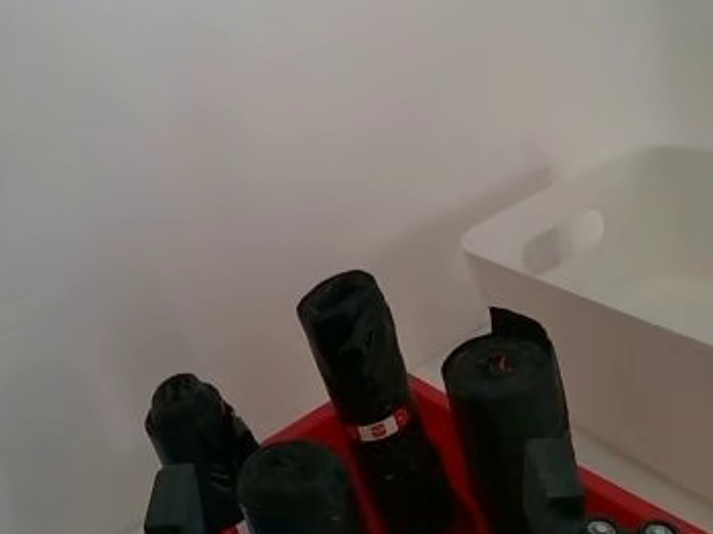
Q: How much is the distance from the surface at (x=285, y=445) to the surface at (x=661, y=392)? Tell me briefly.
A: Roughly 8.7 inches in a straight line.
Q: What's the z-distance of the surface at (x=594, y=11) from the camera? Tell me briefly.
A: About 25.8 inches from the camera.
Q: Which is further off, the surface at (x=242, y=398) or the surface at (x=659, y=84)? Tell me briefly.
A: It would be the surface at (x=659, y=84).
